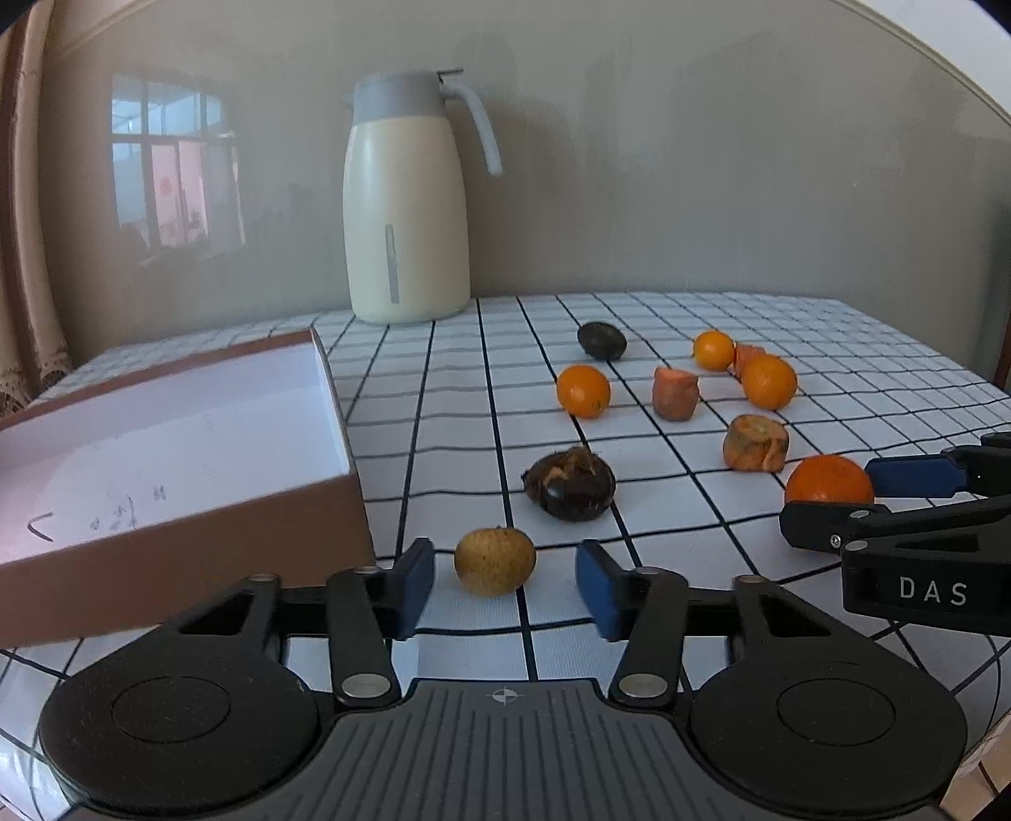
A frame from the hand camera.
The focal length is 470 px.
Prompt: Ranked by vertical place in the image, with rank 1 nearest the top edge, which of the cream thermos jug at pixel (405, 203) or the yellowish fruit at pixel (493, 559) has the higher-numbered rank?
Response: The yellowish fruit.

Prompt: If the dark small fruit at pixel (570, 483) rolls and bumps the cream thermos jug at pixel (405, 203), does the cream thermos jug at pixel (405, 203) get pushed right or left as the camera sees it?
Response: Left.

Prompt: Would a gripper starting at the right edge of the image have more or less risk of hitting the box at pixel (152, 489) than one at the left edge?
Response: Less.

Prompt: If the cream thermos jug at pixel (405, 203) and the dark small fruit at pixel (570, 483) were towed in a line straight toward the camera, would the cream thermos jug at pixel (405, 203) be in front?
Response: No.

